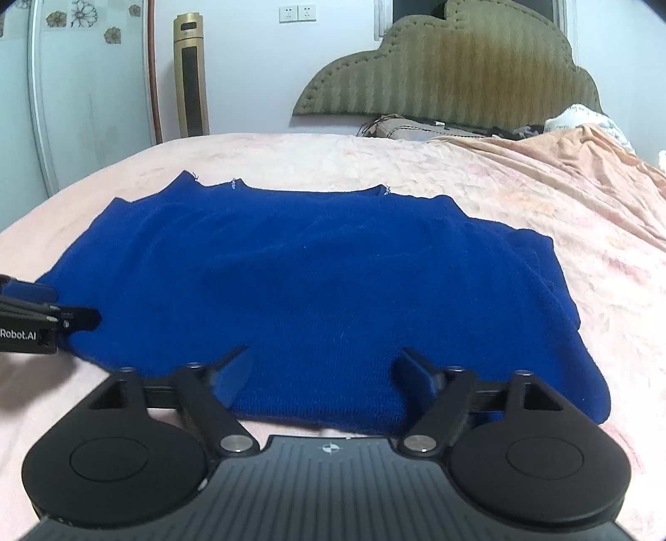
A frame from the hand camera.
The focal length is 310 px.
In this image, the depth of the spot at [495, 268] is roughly 0.187 meters.
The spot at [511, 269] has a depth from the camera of 0.188 meters.
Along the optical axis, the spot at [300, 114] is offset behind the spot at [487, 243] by 1.146 meters.
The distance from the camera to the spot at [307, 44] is 1.167 meters.
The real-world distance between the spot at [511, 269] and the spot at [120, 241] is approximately 0.304 meters.
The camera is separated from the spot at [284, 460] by 0.050 meters.
